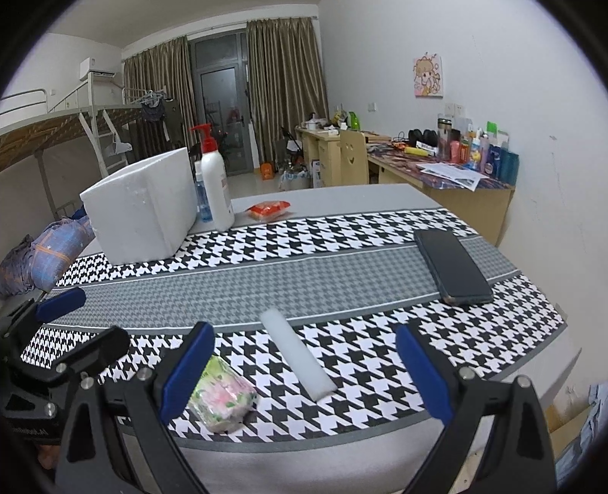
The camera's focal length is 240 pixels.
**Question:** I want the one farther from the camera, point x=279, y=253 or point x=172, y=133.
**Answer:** point x=172, y=133

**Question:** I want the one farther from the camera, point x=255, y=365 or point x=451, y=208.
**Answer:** point x=451, y=208

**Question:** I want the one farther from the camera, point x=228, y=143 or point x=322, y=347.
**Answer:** point x=228, y=143

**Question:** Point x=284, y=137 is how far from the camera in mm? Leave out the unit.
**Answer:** 3177

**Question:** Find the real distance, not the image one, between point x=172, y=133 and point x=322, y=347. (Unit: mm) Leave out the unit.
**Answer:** 3771

